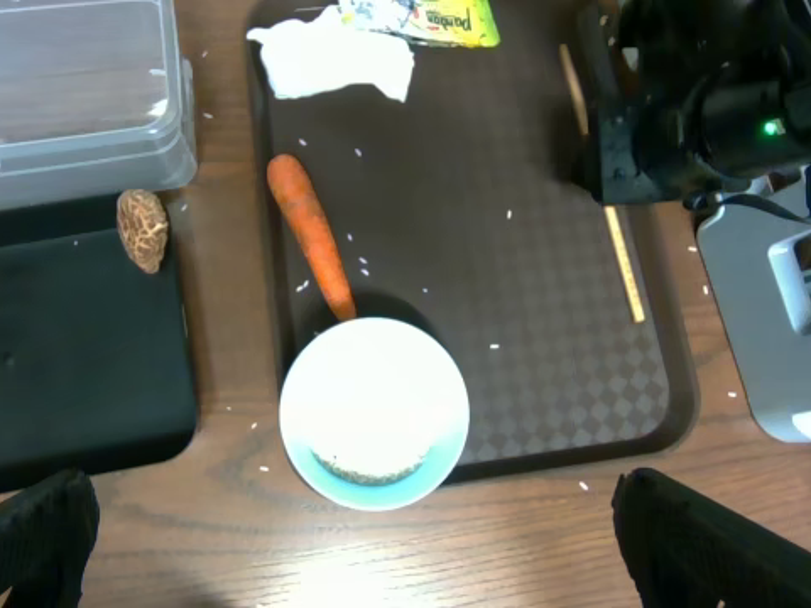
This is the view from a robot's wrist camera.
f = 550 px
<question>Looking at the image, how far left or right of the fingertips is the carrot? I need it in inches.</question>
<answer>Maybe 2.0 inches left.</answer>
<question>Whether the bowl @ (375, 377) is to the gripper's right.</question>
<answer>Yes</answer>
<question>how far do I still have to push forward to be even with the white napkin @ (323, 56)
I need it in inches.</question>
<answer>About 16.0 inches, forward only.</answer>
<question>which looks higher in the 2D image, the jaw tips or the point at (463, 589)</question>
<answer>The jaw tips are higher in the 2D image.</answer>
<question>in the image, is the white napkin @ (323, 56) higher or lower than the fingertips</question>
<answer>The white napkin @ (323, 56) is higher in the image.</answer>
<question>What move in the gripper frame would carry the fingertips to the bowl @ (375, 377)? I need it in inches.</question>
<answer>The gripper should go 0.5 inches right, 5.5 inches down and 9.7 inches forward.</answer>
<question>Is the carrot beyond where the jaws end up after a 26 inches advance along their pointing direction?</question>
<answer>No</answer>
